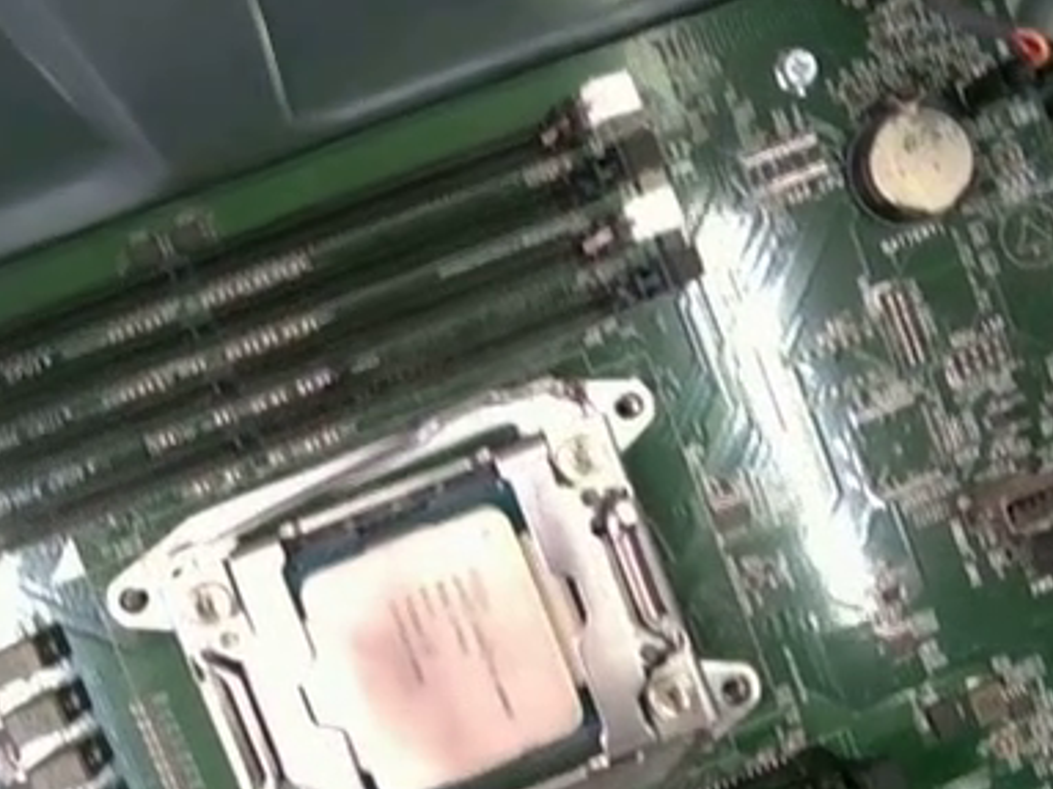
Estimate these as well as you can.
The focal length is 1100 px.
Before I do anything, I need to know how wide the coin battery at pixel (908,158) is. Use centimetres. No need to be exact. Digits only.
2
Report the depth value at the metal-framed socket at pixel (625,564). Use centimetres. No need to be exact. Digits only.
19
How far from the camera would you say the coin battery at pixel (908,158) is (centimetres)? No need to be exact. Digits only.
20
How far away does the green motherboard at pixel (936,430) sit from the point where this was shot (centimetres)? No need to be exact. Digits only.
20
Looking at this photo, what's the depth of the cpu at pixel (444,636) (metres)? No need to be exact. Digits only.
0.19
